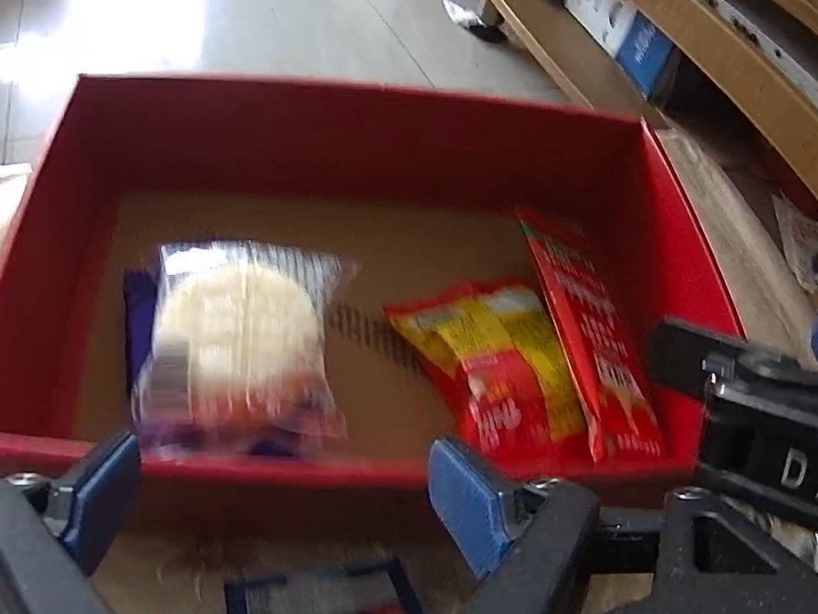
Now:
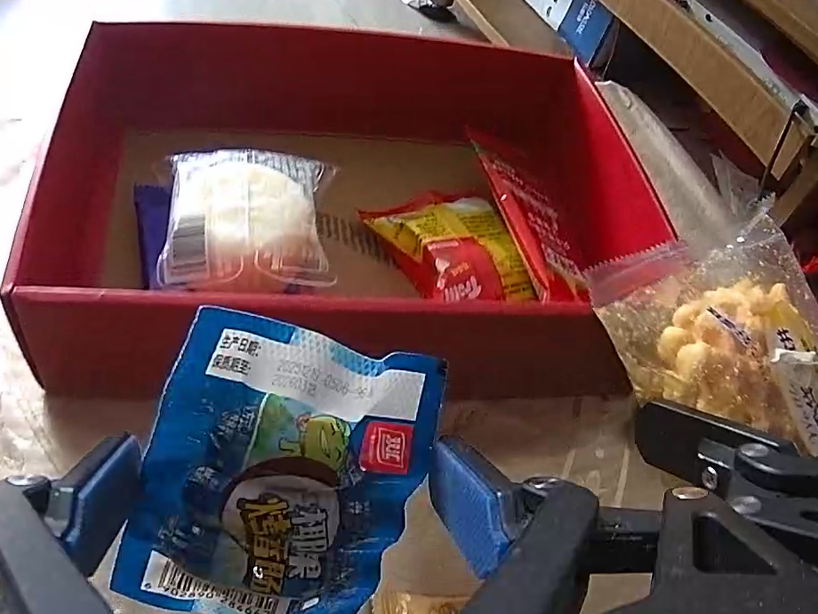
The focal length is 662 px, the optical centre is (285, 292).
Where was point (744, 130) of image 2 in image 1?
[814, 182]
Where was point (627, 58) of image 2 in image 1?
[687, 87]
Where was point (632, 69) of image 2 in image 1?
[692, 99]
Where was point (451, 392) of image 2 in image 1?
hidden
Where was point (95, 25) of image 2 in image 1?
[82, 79]
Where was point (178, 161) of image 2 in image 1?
[166, 257]
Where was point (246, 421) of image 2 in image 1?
out of view
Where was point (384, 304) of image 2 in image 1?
[394, 474]
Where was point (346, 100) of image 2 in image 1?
[375, 166]
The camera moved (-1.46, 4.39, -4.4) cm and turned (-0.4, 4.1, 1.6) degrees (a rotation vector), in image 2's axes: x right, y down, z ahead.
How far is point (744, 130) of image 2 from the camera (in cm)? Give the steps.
In image 1: (814, 182)
Lens distortion: too large to triangulate
Depth ≈ 48.7 cm
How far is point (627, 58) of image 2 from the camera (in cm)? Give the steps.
In image 1: (687, 87)
Lens distortion: too large to triangulate
Depth ≈ 73.9 cm
